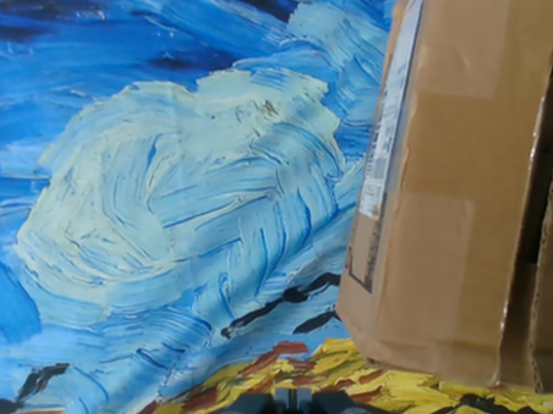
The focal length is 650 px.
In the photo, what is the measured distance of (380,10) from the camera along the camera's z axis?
42.8cm

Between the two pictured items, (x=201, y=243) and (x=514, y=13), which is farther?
(x=201, y=243)

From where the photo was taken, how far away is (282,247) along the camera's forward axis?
43.0 cm

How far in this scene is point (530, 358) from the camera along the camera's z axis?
10.68 inches

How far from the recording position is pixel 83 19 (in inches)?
16.97

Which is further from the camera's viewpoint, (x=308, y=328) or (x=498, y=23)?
(x=308, y=328)

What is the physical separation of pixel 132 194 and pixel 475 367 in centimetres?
25.1

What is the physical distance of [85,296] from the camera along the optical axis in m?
0.433

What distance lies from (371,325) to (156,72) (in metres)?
0.234

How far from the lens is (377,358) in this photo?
29.0cm

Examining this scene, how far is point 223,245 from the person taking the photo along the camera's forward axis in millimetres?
431

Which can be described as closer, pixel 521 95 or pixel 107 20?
pixel 521 95

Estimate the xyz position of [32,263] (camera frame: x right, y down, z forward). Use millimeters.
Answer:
(-161, 37, 434)

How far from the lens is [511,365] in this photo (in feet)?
0.932

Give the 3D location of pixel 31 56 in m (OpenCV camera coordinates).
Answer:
(-0.160, -0.098, 0.431)

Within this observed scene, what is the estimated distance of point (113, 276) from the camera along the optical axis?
1.419ft

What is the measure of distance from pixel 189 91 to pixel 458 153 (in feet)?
0.685

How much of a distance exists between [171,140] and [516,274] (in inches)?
9.58

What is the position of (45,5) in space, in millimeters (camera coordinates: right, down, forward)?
(-150, -132, 431)

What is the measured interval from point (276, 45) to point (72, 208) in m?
0.173

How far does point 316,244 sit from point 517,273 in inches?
6.56
